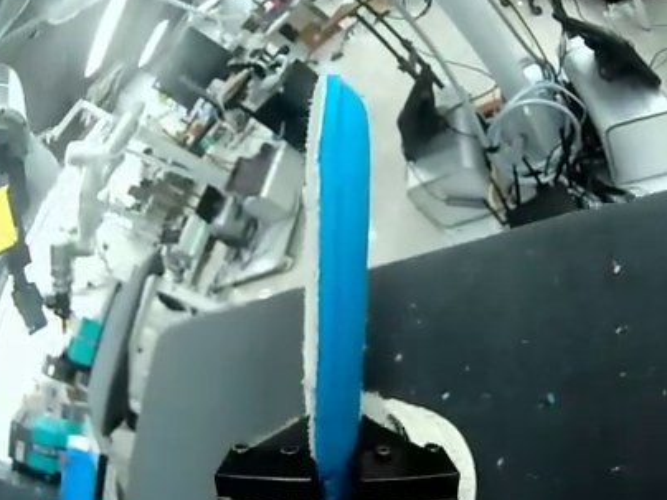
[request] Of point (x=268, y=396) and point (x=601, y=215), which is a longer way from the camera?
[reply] Point (x=268, y=396).
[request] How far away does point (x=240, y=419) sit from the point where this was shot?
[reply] ~0.27 metres.
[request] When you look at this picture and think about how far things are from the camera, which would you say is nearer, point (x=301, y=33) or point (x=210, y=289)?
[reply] Point (x=210, y=289).
